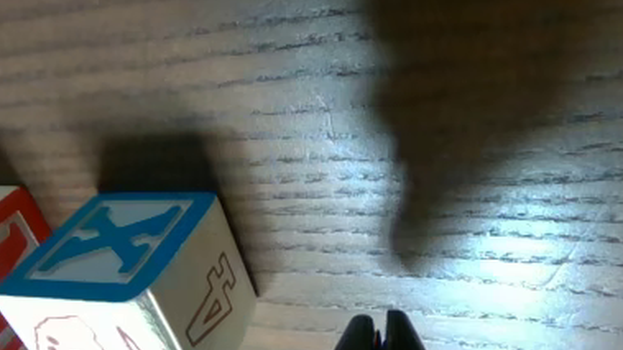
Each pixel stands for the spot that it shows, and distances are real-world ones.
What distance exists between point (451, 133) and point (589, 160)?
22mm

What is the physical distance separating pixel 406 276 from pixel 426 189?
0.022 m

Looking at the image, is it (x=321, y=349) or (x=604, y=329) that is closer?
(x=604, y=329)

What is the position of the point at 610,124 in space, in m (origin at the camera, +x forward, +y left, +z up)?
(0.075, -0.045, 0.008)

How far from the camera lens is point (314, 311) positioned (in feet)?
0.388

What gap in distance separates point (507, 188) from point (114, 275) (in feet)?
0.218

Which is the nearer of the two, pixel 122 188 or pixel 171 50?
pixel 171 50

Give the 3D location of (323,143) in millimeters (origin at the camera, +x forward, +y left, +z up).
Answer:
(93, -2, 5)

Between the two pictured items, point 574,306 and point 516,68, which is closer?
point 516,68

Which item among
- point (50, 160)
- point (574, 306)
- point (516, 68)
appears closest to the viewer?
point (516, 68)

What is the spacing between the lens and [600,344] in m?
0.099

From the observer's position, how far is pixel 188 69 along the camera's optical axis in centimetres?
9.3

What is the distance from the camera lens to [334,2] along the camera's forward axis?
0.078 meters

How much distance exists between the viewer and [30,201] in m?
0.125

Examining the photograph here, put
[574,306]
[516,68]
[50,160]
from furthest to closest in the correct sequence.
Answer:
[50,160] → [574,306] → [516,68]

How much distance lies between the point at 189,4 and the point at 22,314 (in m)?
0.059

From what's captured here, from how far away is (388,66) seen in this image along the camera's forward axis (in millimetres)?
81

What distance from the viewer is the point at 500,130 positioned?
8.1 cm

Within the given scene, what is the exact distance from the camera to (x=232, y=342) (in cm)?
10.8

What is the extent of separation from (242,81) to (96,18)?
1.05 inches

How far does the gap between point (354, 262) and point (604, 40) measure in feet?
0.200

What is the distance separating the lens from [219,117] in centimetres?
9.7

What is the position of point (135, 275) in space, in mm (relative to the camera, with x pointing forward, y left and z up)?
(90, 28, -16)
